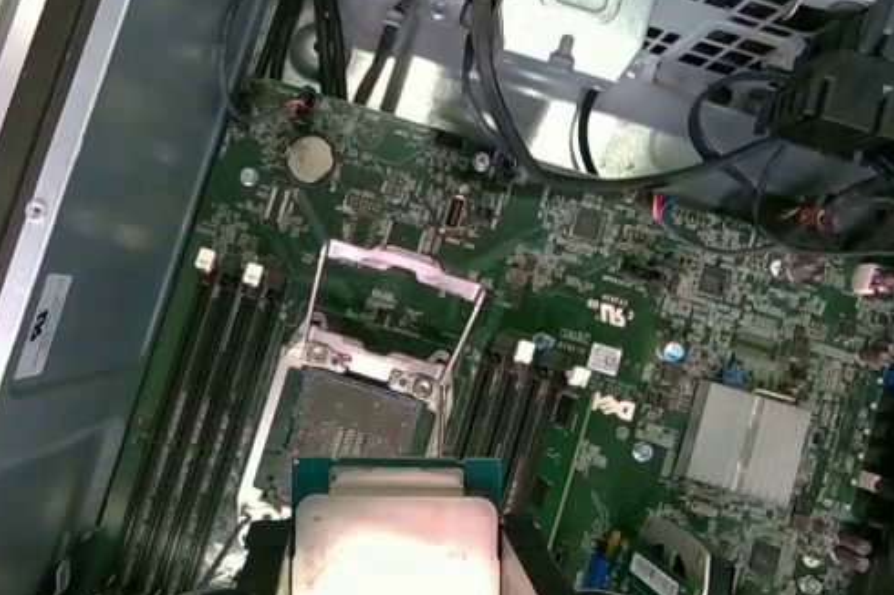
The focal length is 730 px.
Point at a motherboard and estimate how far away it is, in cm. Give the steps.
Pixel: (672, 395)
Endpoints: (160, 330), (848, 525)
Size in pixels = √((848 − 160)² + (525 − 330)²) = 715 px
Real size ≈ 30.1 cm
Distance = focal length × real size / size in pixels = 730 × 30.1 / 715 = 30.7 cm
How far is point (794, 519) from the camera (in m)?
0.301
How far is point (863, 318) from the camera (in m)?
0.307
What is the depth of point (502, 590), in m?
0.148
